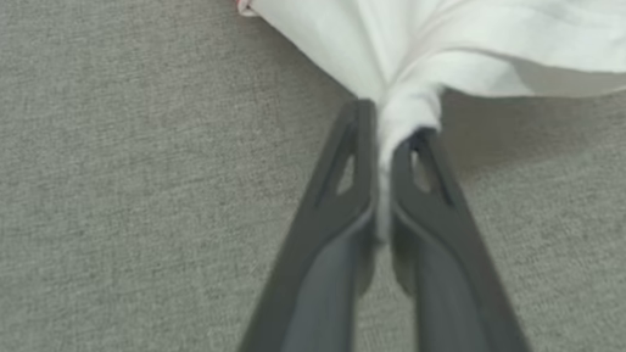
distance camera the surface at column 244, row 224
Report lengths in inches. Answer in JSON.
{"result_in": 7.2}
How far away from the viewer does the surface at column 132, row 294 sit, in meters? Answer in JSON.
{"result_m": 0.177}
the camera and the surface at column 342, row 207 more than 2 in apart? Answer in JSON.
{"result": true}
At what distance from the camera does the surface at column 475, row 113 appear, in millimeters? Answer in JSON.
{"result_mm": 190}
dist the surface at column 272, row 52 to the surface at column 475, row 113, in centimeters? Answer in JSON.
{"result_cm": 7.3}
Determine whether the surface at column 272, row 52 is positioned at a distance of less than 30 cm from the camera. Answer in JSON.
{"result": true}
